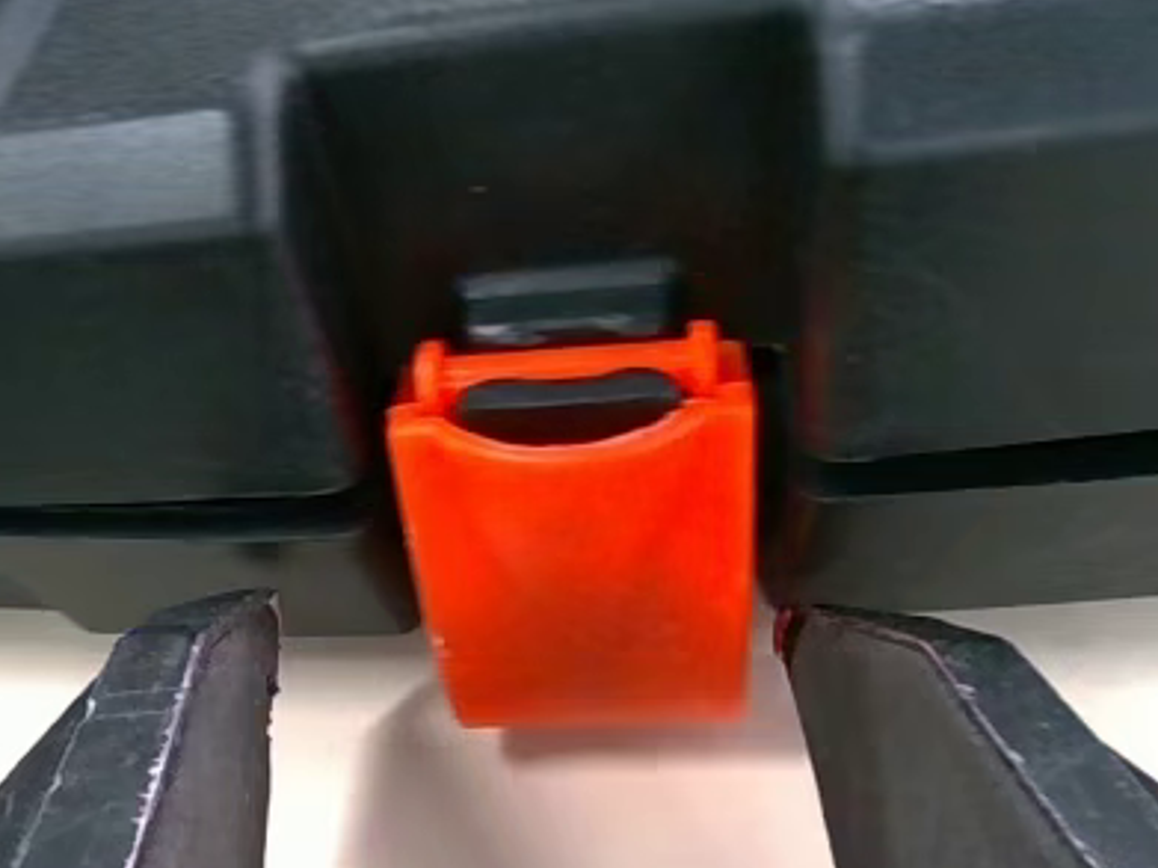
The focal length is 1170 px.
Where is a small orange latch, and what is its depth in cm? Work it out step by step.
Position in the image: (579, 561)
Edge pixels: (406, 544), (757, 517)
Span in the image = sqrt((757 - 406)**2 + (544 - 517)**2) = 352 px
Physical span ~ 2.6 cm
Distance = focal length * physical span / span in the image = 1170 * 2.6 / 352 = 8.6 cm
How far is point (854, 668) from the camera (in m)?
0.095
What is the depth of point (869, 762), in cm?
9.2
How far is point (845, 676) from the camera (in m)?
0.096
